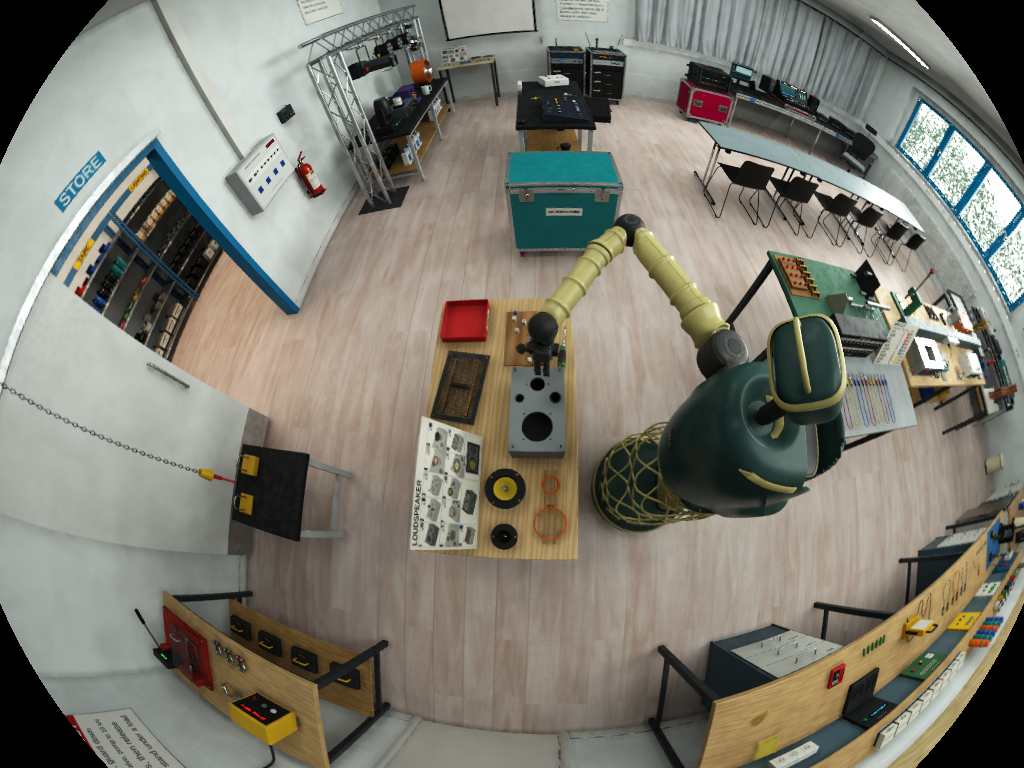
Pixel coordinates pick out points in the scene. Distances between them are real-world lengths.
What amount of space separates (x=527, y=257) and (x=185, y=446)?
2.980 meters

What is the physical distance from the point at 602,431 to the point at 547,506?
1.025 meters

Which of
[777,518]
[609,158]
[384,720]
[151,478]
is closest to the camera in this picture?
[151,478]

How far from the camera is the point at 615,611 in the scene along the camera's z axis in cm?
160.5

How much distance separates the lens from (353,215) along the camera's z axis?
3.256m

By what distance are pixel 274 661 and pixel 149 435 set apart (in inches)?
66.87

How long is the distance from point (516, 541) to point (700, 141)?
5.501 metres

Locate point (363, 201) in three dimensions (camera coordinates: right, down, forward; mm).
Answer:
(-1785, -2194, 3353)

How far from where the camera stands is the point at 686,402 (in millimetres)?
828

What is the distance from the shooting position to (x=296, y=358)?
2526 millimetres

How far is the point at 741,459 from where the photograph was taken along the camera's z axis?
57.4cm

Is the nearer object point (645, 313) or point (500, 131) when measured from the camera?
point (645, 313)

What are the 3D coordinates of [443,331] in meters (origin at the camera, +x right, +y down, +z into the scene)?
(-0.304, -0.233, 1.455)

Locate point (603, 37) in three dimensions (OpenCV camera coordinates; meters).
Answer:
(1.486, -5.627, 3.207)

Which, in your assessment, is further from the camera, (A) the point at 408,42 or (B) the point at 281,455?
(A) the point at 408,42

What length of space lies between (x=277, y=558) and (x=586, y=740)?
8.118ft

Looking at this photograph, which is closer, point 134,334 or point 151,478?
point 151,478

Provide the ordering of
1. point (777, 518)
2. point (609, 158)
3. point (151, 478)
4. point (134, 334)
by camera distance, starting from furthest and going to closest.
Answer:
point (134, 334)
point (609, 158)
point (777, 518)
point (151, 478)

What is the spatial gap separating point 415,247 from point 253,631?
11.468 ft

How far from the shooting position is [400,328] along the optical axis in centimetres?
251.3

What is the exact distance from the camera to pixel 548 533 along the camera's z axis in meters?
1.106

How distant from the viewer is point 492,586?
174.1cm

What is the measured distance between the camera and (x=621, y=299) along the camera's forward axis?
2431 millimetres
